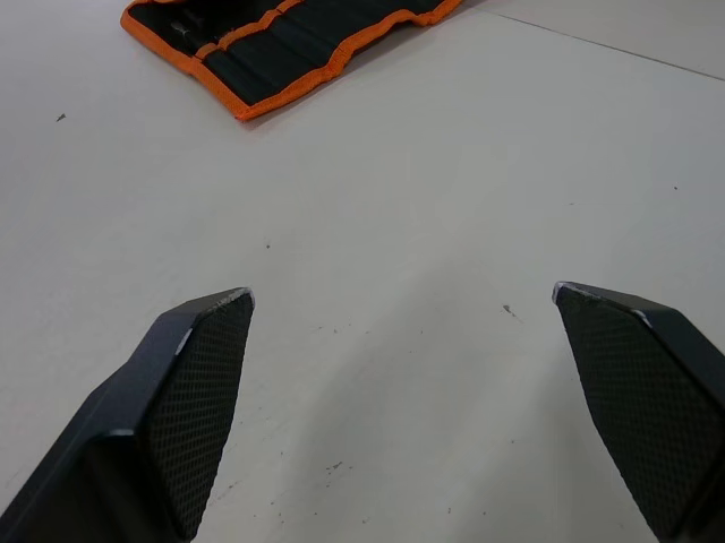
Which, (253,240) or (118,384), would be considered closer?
(118,384)

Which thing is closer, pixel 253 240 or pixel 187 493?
pixel 187 493

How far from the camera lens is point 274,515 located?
12.0 centimetres

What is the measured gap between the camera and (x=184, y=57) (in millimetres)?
261

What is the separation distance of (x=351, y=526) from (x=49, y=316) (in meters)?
0.143

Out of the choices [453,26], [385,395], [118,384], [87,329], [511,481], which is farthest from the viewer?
[453,26]

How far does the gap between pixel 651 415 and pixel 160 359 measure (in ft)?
0.251

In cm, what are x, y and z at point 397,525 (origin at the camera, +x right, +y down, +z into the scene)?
(1.0, 6.9, 11.7)

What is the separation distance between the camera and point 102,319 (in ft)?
0.560

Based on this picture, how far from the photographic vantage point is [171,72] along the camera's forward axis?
273 millimetres

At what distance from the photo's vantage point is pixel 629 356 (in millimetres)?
74

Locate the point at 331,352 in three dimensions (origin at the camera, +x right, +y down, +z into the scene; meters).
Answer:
(-0.010, 0.029, 0.150)

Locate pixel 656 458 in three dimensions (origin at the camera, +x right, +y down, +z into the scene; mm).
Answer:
(46, 30, 68)

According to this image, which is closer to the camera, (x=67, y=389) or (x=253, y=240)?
(x=67, y=389)

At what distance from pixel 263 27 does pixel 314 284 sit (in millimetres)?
195

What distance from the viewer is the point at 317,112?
23.4 centimetres

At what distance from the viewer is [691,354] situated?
64 mm

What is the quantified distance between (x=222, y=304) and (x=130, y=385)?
2.5cm

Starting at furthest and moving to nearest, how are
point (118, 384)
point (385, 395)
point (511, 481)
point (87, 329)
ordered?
point (87, 329) → point (385, 395) → point (511, 481) → point (118, 384)

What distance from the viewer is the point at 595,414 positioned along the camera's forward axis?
87 mm

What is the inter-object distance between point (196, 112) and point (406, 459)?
21.4 cm

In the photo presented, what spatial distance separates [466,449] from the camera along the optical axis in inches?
4.95

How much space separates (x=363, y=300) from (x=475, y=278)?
42 mm
